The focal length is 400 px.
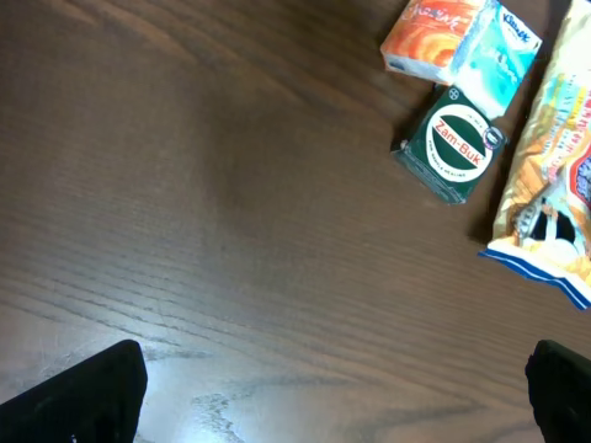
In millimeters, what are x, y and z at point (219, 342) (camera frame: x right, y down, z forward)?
(-50, 81, 271)

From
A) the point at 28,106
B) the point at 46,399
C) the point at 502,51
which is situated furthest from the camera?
the point at 502,51

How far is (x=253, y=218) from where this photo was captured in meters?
0.275

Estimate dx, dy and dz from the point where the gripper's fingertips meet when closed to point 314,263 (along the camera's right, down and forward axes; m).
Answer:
(0.006, -0.004, 0.188)

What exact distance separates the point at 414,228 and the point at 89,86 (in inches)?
9.33

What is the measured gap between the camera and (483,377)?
309 mm

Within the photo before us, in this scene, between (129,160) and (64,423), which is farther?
(129,160)

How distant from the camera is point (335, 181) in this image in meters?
0.285

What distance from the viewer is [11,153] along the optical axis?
250mm

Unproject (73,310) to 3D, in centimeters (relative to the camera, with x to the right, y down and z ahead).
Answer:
(-13.5, 5.5, 25.6)

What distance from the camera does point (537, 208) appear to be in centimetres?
26.8

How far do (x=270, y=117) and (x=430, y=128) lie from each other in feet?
0.366

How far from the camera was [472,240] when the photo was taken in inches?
12.03

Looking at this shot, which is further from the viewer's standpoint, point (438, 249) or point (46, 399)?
point (438, 249)

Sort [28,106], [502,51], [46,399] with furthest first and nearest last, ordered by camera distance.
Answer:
[502,51]
[28,106]
[46,399]

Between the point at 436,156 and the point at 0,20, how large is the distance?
11.08 inches

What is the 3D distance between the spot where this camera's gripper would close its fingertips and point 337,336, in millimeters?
199

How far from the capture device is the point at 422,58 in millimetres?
255

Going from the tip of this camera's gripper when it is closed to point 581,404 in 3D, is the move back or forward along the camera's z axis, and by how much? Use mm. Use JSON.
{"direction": "back", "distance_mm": 25}

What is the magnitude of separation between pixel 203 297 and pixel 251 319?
3.5 centimetres

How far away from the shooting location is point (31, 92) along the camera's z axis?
25.2cm

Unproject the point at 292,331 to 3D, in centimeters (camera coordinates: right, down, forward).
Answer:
(-0.1, 7.7, 28.0)

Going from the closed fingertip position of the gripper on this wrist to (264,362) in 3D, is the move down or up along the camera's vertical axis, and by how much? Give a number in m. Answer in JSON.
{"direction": "down", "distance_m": 0.063}

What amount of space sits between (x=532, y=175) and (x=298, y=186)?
0.172 meters

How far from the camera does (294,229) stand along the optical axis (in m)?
0.280

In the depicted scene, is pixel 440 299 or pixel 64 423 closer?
pixel 64 423

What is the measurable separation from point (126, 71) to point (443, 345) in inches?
11.62
